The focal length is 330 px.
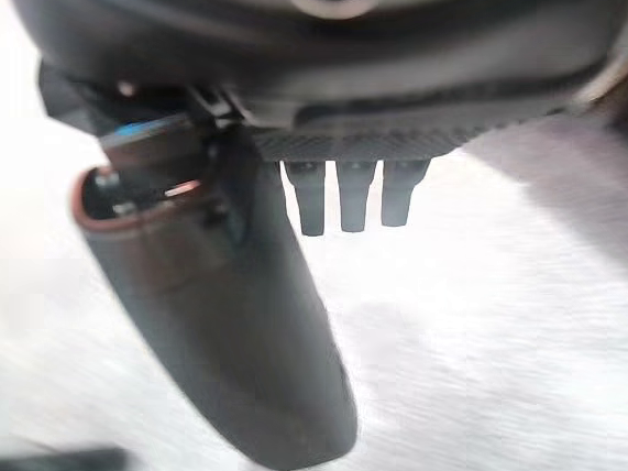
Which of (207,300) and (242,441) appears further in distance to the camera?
(242,441)

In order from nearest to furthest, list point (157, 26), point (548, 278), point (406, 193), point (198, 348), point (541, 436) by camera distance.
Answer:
point (157, 26), point (198, 348), point (406, 193), point (541, 436), point (548, 278)

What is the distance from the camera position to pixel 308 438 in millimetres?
92

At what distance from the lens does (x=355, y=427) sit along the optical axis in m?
0.109

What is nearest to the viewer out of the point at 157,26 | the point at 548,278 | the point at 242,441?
the point at 157,26

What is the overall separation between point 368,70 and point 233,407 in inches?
3.10

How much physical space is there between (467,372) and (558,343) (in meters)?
0.114

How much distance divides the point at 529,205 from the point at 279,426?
1.802ft

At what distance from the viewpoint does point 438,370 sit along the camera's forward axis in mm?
417

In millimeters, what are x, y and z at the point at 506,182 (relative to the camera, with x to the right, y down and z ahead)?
(316, -87, 539)

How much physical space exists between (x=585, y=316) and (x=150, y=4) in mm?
525

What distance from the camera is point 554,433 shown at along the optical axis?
0.349 m

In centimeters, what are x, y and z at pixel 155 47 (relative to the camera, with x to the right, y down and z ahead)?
(-2.2, -2.6, 4.9)

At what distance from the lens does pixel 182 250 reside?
0.059m

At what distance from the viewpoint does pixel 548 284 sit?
1.423 ft

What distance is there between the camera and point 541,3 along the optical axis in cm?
4.3

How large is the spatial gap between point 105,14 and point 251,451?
0.339 feet

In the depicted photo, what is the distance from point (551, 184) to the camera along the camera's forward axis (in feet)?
1.683

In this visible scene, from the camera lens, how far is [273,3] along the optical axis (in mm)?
44

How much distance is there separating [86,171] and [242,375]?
0.052 metres

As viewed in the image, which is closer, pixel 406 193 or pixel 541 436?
pixel 406 193

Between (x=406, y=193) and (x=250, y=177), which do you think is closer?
(x=250, y=177)

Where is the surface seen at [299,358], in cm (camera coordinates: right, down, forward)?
(-0.3, 3.0, 7.9)
